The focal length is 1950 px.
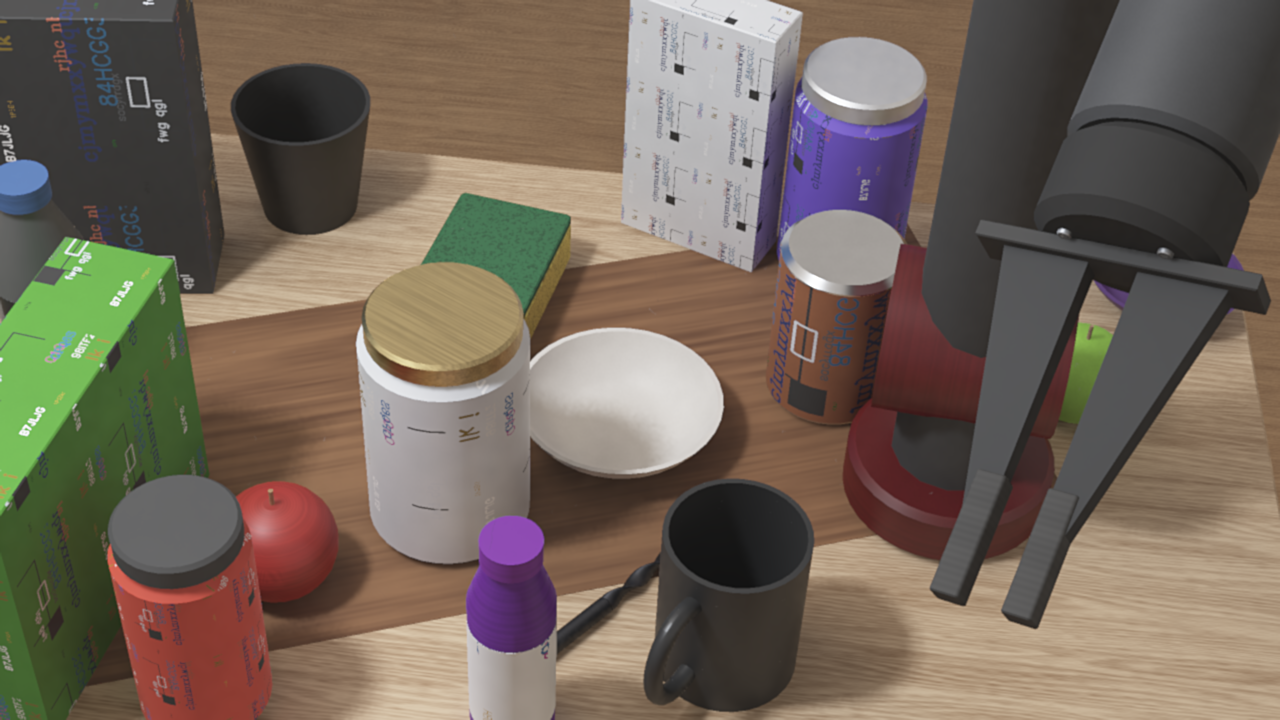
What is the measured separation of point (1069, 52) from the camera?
0.836m

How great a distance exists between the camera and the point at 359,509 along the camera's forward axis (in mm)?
1091

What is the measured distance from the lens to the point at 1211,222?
607 mm

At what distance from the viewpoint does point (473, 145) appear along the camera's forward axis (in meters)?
2.736

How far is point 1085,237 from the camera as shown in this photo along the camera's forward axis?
2.060 feet

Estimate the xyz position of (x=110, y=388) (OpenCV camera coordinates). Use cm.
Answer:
(-25.8, 1.4, 95.0)

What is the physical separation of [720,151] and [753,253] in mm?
76

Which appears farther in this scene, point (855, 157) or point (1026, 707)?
point (855, 157)

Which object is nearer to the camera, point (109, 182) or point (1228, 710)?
point (1228, 710)

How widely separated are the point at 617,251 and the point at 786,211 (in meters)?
0.116

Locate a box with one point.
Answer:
(709, 123)

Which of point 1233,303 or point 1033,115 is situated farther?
point 1033,115

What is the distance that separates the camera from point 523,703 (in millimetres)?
948

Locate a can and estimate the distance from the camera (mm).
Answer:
(830,314), 1091 mm

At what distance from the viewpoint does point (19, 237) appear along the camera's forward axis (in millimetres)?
1037

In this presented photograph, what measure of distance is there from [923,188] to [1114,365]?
2125 millimetres

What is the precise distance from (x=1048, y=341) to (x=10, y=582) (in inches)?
19.91

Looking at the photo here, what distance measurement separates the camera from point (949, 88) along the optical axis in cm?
288.3

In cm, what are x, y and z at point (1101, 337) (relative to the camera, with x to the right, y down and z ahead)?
(27.0, -1.3, 113.9)
